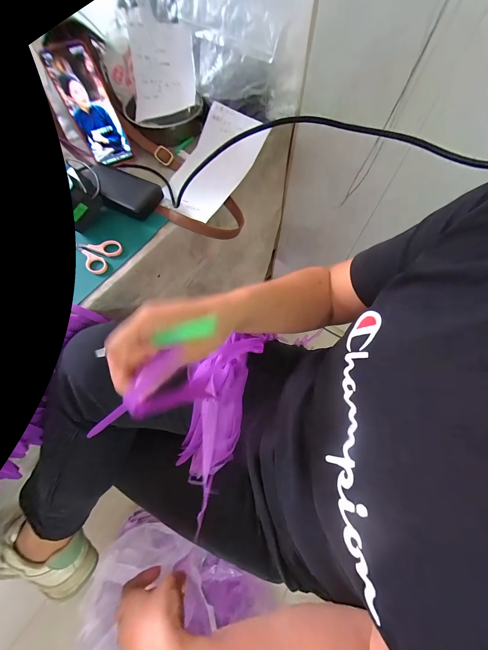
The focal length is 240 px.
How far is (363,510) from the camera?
17.7cm

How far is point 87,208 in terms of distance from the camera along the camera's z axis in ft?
1.304

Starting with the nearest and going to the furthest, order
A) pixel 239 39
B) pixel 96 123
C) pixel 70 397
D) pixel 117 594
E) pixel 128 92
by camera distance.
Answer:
pixel 70 397
pixel 239 39
pixel 96 123
pixel 128 92
pixel 117 594

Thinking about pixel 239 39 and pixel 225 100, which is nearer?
pixel 239 39

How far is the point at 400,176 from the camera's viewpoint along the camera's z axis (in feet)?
1.850

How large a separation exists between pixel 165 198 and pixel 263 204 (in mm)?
305

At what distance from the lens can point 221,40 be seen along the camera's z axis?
0.414 m

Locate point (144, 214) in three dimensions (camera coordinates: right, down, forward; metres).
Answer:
(-0.173, -0.192, 0.419)

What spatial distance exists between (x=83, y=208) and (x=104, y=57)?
362mm

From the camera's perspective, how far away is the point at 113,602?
26.38 inches

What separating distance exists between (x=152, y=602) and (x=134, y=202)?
1.767ft

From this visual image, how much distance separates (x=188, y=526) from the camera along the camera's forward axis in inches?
15.75

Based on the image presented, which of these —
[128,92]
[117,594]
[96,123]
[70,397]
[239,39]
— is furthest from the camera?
[117,594]

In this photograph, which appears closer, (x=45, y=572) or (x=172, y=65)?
(x=45, y=572)

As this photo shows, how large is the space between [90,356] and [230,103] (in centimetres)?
52.8

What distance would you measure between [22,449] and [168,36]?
76.0 centimetres

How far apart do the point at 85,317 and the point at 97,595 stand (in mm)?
814

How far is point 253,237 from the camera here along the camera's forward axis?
71.2 centimetres

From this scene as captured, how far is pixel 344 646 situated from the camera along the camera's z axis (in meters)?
0.234

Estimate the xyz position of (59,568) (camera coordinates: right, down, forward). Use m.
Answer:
(-0.335, 0.442, 0.439)

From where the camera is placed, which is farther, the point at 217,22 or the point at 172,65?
the point at 172,65

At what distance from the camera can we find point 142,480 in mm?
434

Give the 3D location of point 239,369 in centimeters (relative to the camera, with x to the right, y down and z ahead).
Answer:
(-0.7, 6.8, 36.5)
